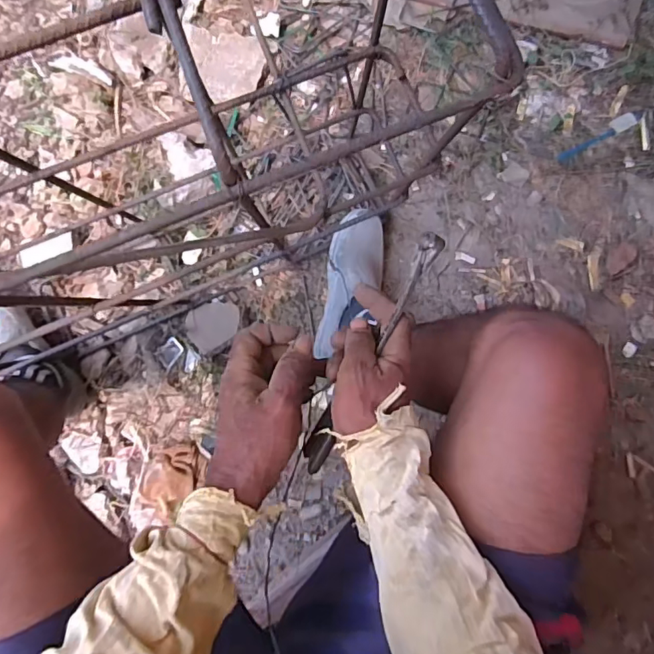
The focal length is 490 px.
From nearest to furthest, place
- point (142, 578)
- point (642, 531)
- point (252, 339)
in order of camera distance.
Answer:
1. point (142, 578)
2. point (252, 339)
3. point (642, 531)

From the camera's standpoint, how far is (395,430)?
38.1 cm

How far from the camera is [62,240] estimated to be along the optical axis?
0.836m

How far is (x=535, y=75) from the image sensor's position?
838mm

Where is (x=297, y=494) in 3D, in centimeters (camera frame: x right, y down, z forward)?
(-4.2, 25.1, 81.9)

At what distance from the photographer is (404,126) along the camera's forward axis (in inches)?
11.66

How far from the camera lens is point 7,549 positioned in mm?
397

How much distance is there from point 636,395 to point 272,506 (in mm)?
584

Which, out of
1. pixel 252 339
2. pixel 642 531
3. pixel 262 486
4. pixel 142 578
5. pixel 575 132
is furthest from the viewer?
pixel 575 132

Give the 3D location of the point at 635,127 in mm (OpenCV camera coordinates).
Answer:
(540, -349, 788)

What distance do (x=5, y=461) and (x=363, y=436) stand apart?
273mm

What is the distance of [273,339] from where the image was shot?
0.439 meters

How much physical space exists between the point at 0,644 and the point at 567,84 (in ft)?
3.389

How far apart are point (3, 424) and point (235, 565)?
49.8 cm

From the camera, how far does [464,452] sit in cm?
40.2

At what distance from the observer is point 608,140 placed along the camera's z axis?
0.799 meters

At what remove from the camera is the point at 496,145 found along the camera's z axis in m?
0.822

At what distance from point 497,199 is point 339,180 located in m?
0.281

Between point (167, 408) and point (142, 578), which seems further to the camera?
point (167, 408)

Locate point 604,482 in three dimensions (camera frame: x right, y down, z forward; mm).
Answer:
(418, 228, 758)

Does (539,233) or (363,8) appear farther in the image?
(363,8)

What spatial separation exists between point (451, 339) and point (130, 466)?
1.901 ft

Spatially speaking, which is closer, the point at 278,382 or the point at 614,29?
the point at 278,382
